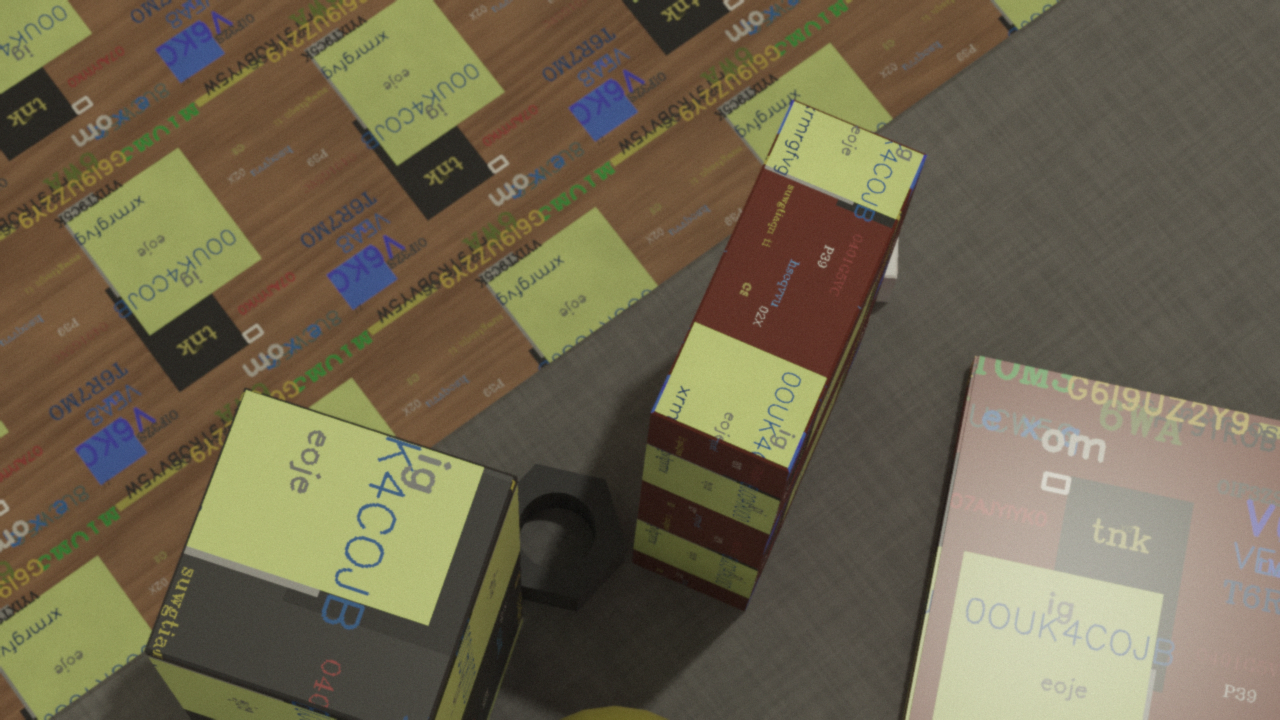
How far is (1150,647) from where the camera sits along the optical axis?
90.9cm

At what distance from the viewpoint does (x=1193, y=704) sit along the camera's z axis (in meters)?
0.905

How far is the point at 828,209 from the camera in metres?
0.772

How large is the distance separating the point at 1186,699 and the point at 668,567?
0.164 metres

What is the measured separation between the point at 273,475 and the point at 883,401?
26.5 centimetres

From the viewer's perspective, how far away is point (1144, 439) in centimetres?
92.8

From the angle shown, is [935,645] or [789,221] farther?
[935,645]

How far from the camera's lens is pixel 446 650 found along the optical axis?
2.389ft

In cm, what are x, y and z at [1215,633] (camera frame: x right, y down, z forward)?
(17.8, 8.5, 91.1)

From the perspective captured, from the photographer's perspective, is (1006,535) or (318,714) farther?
(1006,535)

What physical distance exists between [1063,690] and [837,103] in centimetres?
85.8

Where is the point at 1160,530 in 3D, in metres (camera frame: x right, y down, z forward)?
(0.162, 0.053, 0.920)

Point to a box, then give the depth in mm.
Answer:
(769, 351), 761 mm

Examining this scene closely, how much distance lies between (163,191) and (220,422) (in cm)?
14.3

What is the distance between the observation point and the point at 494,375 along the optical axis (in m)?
1.671

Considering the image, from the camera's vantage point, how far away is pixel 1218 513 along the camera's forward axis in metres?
0.922

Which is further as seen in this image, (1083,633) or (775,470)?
(1083,633)

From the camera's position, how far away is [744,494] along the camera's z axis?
2.595 feet
